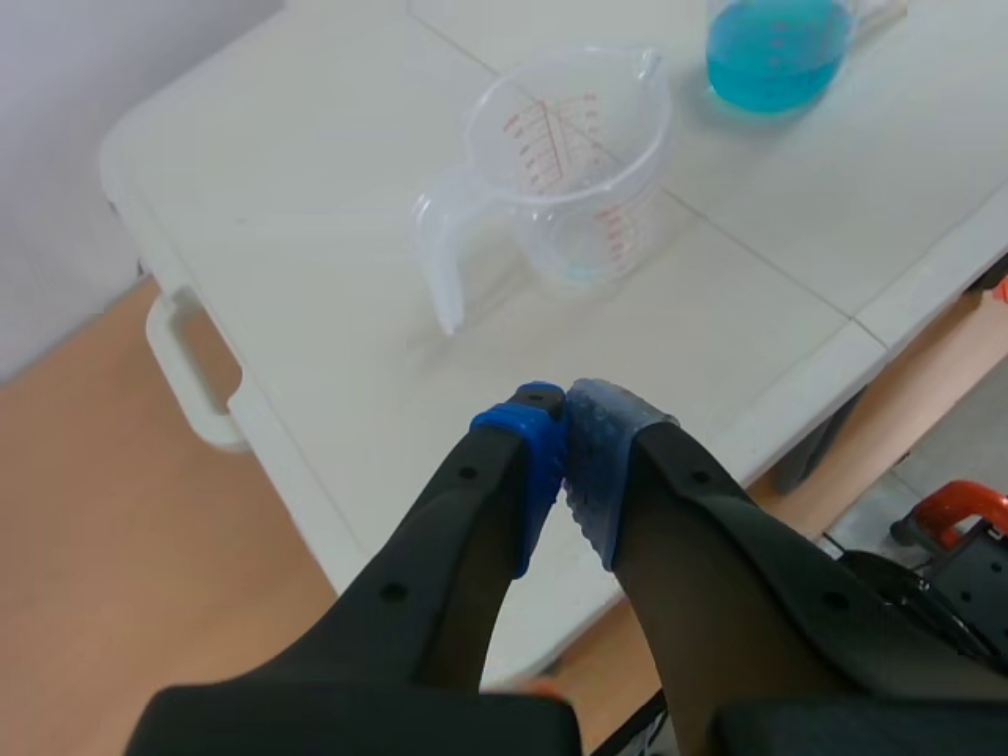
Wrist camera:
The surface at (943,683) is 20.8 cm above the work surface.
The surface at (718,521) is 19.4 cm above the work surface.
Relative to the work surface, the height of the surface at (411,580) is 20.7 cm.
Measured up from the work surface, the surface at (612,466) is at 17.0 cm.
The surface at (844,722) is 22.2 cm above the work surface.
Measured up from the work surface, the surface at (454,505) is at 19.7 cm.
